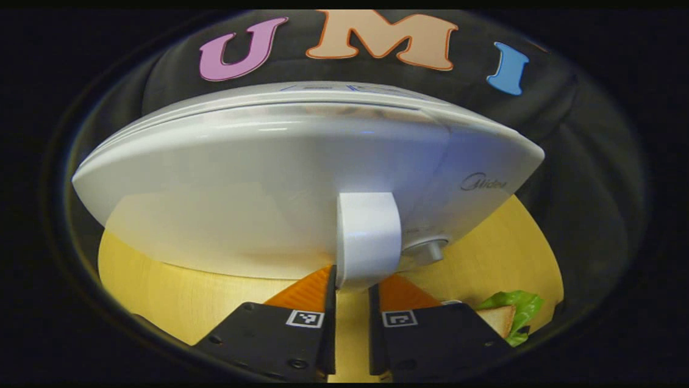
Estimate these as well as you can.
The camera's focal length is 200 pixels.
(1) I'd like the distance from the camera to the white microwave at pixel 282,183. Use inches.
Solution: Approx. 3.0 in
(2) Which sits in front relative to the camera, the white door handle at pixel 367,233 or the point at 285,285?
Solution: The white door handle at pixel 367,233
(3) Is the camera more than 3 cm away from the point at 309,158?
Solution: Yes
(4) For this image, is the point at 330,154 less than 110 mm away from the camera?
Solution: Yes
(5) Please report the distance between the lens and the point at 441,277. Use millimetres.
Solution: Approx. 237 mm
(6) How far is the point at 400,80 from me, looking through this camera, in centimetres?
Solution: Approx. 40.3 cm
